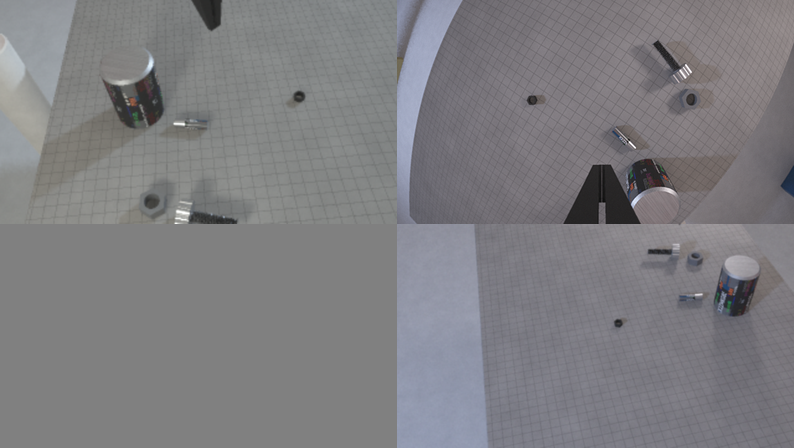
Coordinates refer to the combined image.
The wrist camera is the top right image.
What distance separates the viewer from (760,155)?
3.595ft

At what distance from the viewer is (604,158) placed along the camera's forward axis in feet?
1.150

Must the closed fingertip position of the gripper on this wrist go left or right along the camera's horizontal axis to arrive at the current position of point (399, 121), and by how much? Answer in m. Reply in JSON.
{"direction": "left", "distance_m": 2.032}

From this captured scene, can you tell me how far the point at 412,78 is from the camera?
124.5 centimetres

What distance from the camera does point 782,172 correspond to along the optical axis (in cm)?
109.4

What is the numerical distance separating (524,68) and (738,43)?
1.340 ft

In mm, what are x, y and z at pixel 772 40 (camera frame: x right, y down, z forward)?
(375, -152, 284)

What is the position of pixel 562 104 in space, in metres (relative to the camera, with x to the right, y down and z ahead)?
(-0.056, -0.013, 0.342)

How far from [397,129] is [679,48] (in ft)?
8.134

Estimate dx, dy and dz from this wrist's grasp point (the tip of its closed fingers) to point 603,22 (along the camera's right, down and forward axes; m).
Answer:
(0.009, -0.193, 0.169)

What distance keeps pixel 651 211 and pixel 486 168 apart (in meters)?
0.344

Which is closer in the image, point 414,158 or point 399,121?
point 414,158

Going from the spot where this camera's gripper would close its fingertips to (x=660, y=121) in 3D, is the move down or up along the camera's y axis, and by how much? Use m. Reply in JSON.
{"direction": "up", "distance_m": 0.026}

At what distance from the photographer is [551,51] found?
32.9cm

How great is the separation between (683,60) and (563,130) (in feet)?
0.800

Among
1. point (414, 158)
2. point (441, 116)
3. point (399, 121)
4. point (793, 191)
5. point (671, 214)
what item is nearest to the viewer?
point (671, 214)

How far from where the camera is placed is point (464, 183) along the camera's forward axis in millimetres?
393

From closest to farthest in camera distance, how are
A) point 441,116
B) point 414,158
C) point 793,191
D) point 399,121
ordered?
point 441,116
point 414,158
point 793,191
point 399,121

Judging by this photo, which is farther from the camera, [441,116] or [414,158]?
[414,158]

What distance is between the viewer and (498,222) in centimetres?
40.1

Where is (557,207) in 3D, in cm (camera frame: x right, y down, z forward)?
(-8.1, 20.1, 37.6)

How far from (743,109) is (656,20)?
23.8 centimetres

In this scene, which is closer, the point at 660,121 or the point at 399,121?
the point at 660,121

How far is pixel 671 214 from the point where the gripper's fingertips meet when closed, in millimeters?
173

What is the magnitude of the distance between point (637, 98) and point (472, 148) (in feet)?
1.179

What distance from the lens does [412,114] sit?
129.9 centimetres

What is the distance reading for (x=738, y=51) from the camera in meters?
0.298
